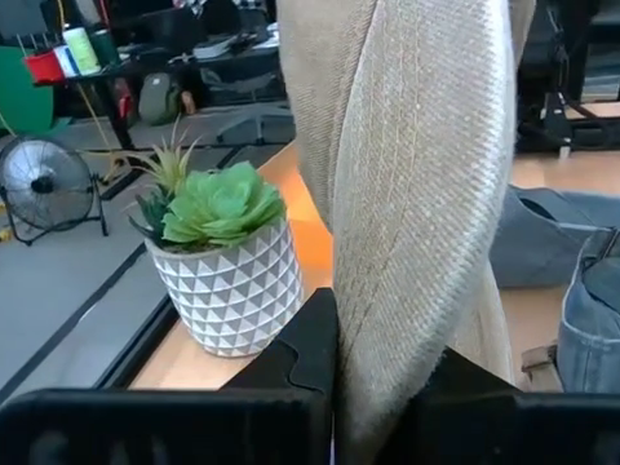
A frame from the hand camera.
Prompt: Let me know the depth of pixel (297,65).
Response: About 11.5cm.

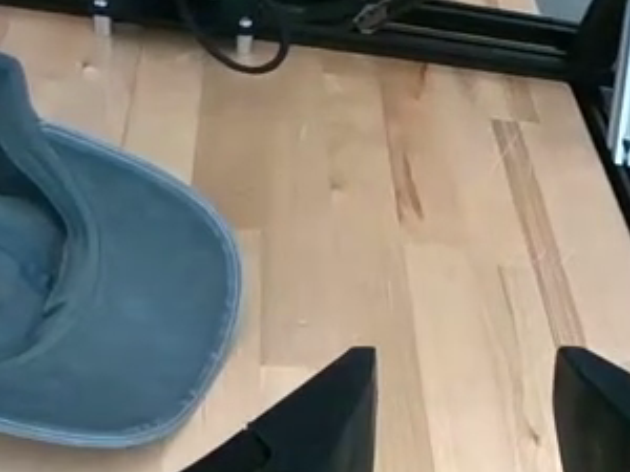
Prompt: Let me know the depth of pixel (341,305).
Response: About 42.4cm.

